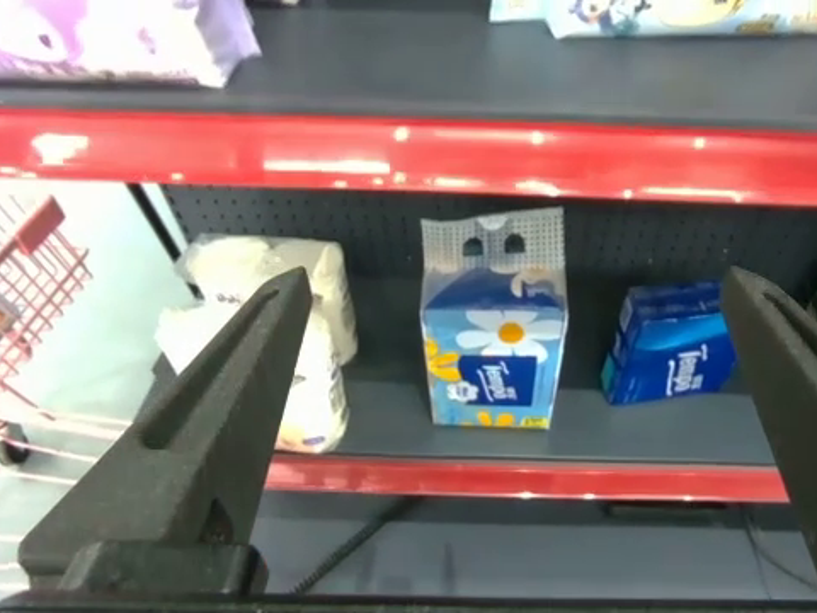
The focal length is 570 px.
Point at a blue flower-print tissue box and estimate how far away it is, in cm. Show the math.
Pixel: (496, 254)
Edge pixels: (421, 318), (565, 318)
Span in pixels = 565 - 421 = 144 px
Real span ~ 13.0 cm
Distance from the camera = focal length * real span / span in pixels = 570 * 13.0 / 144 = 51.5 cm
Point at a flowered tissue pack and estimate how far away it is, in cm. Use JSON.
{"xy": [177, 41], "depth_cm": 30.7}
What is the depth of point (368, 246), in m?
0.765
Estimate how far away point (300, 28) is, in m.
0.393
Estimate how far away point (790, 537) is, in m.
0.949
